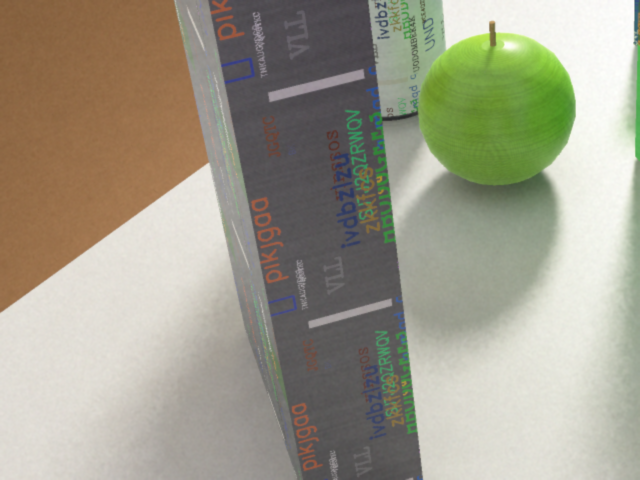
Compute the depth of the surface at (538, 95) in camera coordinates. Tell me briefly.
Somewhere near 49.2 cm.
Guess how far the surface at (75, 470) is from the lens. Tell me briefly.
Looks like 43.0 cm.
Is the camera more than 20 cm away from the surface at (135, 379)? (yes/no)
yes
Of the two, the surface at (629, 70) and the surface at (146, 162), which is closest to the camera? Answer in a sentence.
It looks like the surface at (629, 70) is nearer.
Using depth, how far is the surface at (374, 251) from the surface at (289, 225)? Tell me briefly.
Looks like 2.7 cm.
